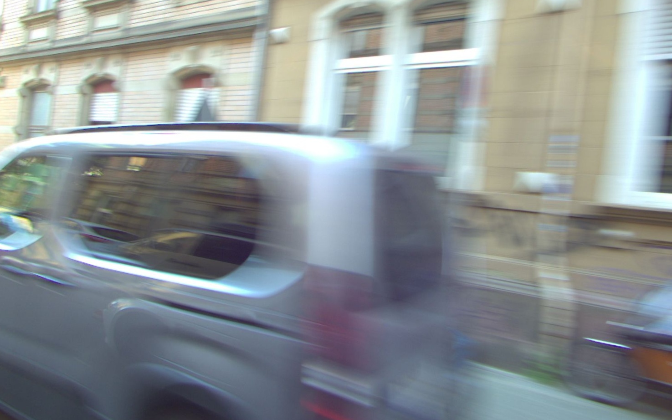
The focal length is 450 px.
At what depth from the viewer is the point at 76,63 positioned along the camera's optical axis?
9960mm

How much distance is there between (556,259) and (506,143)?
50.4 inches

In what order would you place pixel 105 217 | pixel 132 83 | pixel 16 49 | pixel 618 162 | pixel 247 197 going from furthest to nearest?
pixel 16 49, pixel 132 83, pixel 618 162, pixel 105 217, pixel 247 197

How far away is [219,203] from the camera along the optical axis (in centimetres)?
188

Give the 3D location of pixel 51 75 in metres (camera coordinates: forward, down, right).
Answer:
(10.45, -2.89, -6.38)

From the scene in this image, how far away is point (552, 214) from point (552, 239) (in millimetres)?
240

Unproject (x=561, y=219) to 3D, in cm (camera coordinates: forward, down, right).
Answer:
(456, 10, 234)

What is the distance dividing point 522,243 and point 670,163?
611cm

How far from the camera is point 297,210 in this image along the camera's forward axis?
148 cm

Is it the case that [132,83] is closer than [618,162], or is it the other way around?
[618,162]

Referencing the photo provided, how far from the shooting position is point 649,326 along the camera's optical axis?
346 cm

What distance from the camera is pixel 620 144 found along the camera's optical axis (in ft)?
14.2

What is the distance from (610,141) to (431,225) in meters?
3.28

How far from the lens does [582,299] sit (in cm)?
432

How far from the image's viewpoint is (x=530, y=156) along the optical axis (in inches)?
182

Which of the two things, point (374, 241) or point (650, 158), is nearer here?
point (374, 241)

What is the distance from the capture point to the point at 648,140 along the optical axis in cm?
442

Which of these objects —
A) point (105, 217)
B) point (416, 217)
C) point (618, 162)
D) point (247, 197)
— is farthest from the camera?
point (618, 162)

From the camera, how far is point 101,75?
30.6ft

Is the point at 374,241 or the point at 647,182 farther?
the point at 647,182

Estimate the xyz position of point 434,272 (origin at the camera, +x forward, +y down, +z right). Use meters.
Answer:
(2.09, 0.28, 0.46)

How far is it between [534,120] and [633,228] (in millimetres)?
1394

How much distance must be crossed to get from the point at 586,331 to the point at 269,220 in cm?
384
